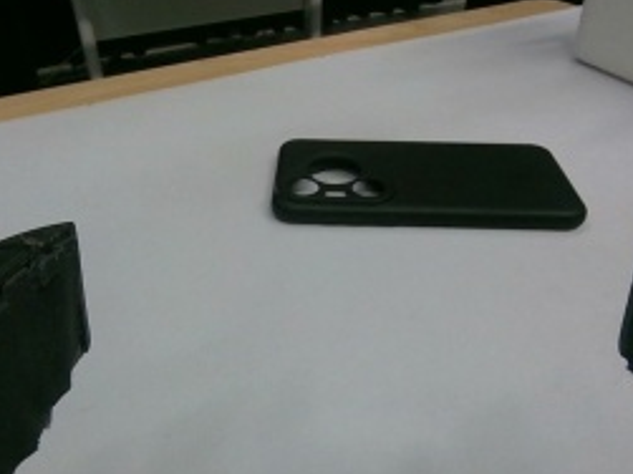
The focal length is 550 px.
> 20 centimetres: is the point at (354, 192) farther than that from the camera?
Yes
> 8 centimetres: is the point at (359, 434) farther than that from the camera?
Yes
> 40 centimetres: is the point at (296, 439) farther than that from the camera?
No
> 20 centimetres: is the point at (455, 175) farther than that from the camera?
Yes
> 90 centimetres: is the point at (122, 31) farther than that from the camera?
Yes
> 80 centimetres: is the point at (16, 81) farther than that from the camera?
Yes
